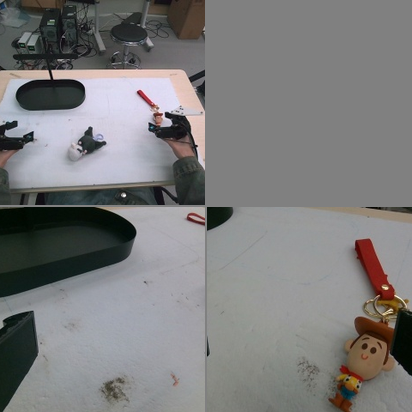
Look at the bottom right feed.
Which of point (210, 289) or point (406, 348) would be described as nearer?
point (406, 348)

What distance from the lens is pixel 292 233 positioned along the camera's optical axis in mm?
307

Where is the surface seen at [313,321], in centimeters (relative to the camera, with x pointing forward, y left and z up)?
(19.0, -0.3, -1.2)

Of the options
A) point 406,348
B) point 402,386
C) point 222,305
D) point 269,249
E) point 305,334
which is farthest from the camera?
point 269,249

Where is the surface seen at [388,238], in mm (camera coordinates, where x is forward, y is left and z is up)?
(297, -110, 101)

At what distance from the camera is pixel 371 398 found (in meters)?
0.145

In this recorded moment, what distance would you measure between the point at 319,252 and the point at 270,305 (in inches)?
4.53

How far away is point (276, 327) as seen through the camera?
0.602 feet

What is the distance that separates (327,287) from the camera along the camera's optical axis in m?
0.223

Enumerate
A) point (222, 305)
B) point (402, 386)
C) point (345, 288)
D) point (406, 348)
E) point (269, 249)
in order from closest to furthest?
point (406, 348), point (402, 386), point (222, 305), point (345, 288), point (269, 249)

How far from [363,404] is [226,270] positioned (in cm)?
21.2

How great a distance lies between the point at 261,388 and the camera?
0.145m

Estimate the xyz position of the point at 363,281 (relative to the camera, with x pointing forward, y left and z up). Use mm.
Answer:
(232, -60, 32)

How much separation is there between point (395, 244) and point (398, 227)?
2.03 inches

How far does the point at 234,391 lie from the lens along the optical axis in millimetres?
141

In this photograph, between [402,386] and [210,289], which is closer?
[402,386]

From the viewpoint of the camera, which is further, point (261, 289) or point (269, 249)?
point (269, 249)

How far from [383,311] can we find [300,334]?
0.277 feet

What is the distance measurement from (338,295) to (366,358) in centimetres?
8.8

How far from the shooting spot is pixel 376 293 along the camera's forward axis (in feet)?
0.689

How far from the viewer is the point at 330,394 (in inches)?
5.73

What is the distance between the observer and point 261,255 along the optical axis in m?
0.265

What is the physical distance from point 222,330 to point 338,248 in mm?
190
